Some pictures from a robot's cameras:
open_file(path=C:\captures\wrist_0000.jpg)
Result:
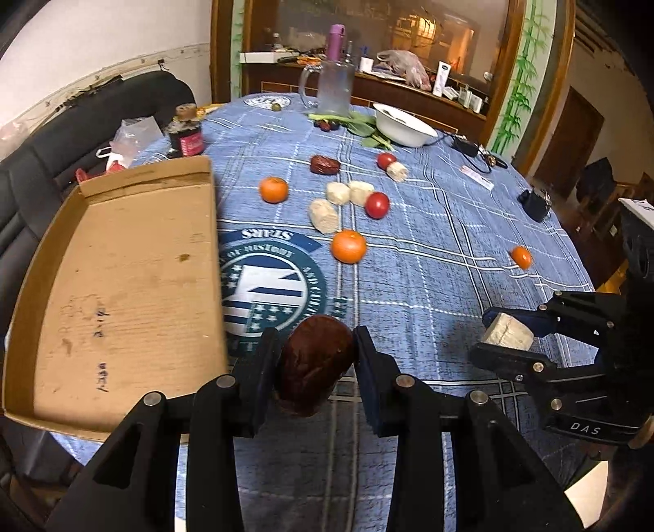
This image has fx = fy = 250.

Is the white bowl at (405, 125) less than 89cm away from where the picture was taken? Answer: Yep
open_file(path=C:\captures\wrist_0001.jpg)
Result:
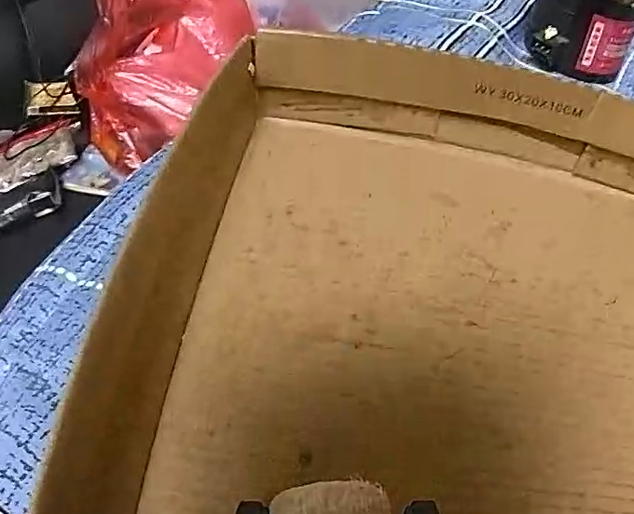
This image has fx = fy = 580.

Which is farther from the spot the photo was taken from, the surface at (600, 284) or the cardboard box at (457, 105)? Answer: The cardboard box at (457, 105)
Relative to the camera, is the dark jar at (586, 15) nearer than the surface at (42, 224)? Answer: Yep
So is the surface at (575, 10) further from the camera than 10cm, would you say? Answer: Yep
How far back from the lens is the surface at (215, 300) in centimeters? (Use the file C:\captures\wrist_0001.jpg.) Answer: About 16.1cm
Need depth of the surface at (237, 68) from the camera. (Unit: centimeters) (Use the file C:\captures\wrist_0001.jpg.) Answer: About 18.5cm
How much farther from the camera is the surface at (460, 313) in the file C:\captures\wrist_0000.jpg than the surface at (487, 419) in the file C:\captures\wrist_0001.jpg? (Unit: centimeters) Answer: 7.1cm
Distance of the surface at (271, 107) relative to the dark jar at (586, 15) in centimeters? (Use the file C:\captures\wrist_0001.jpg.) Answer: About 16.8cm
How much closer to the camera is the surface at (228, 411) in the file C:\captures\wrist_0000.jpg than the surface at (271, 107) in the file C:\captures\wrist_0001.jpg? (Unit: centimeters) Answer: 14.7cm
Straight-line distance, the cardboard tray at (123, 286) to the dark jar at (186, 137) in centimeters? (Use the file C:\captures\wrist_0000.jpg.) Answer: About 26.4cm
